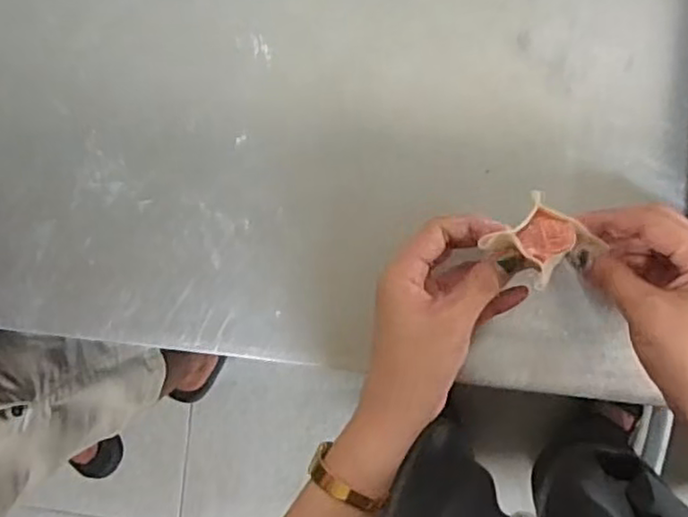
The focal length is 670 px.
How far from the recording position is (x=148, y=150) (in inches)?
19.90

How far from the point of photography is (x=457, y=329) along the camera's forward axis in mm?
370

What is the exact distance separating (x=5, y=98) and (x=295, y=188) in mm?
235

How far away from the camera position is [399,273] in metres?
0.380

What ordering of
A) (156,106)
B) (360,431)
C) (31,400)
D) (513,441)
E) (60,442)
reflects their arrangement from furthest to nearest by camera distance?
(513,441), (60,442), (31,400), (156,106), (360,431)

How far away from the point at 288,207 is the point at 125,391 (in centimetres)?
50.3

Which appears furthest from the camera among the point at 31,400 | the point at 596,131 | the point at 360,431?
the point at 31,400

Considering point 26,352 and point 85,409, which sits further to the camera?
point 85,409

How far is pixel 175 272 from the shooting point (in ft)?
1.620

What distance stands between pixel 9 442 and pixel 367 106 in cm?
49.0

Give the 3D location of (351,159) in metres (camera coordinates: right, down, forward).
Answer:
(0.005, -0.070, 0.477)

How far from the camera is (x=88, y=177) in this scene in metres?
0.506

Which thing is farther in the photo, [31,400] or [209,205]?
[31,400]

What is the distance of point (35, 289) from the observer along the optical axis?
1.660ft

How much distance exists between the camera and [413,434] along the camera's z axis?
362 mm

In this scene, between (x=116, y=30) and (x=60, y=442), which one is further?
(x=60, y=442)

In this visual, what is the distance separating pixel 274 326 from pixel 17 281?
20.1 cm

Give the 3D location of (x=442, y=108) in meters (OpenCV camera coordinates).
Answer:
(0.069, -0.104, 0.471)

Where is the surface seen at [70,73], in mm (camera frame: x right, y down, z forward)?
(-206, -139, 513)

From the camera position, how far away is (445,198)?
0.467 metres

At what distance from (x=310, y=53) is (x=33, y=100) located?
21.3 centimetres

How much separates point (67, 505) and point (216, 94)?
1.090 meters

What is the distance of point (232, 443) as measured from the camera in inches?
49.83
